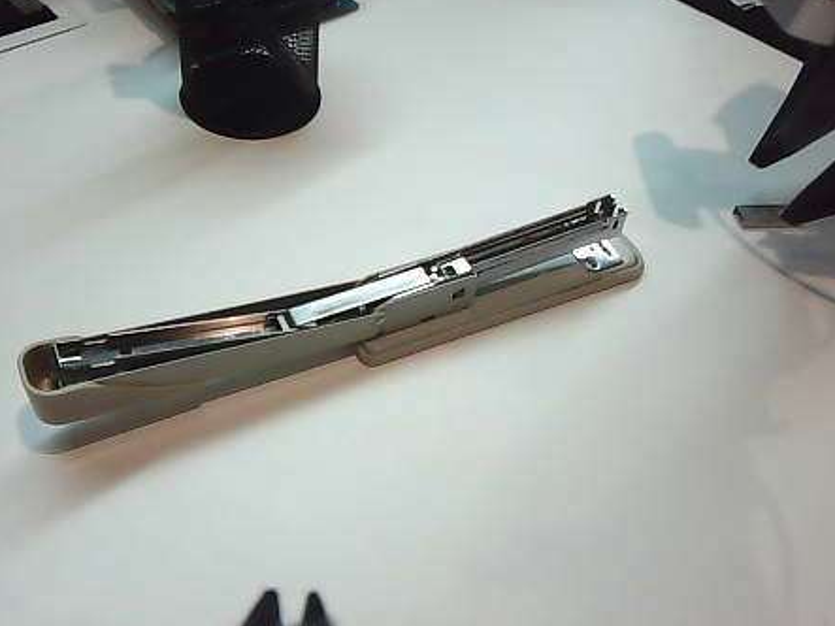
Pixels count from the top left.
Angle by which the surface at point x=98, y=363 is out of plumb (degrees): 79
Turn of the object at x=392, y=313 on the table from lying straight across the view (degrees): 27
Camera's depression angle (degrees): 48
